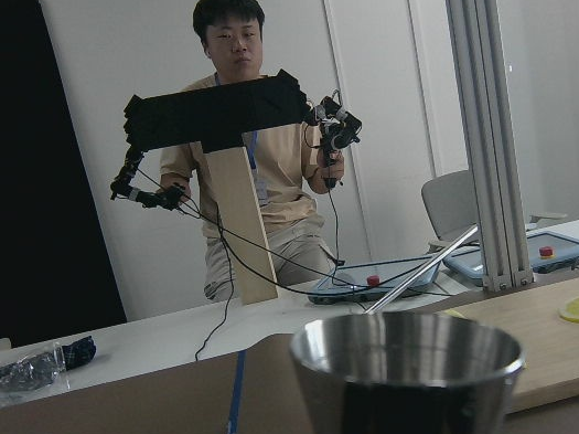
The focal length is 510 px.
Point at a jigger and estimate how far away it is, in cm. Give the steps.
Location: (378, 433)
Opposite edges: (307, 406), (507, 406)
Span in the image = 507 − 307 = 200 px
Actual span ≈ 9.1 cm
Depth = focal length × actual span / span in the image = 510 × 9.1 / 200 = 23.2 cm
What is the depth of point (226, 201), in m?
1.28
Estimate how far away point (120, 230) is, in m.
2.46
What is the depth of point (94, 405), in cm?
63.4
